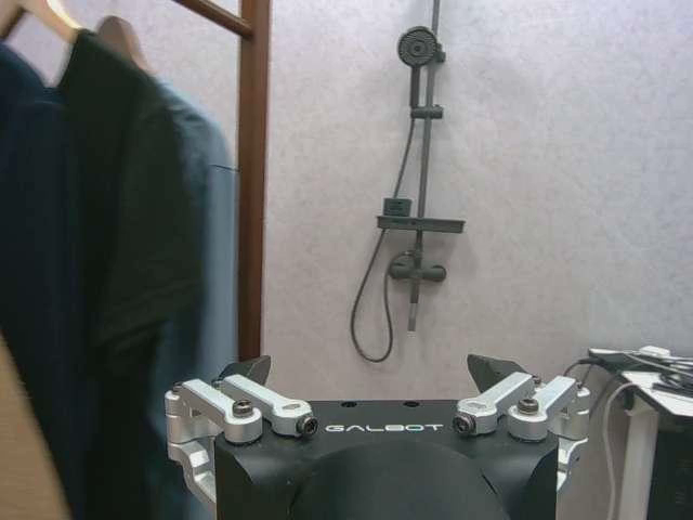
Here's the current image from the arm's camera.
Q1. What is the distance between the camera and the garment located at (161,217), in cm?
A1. 39 centimetres

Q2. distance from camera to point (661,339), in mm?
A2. 1360 millimetres

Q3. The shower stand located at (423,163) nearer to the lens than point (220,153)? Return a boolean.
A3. False

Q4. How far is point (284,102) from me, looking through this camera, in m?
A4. 1.53 metres

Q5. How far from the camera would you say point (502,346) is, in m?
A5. 1.46 metres

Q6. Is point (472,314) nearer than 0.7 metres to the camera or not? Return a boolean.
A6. False

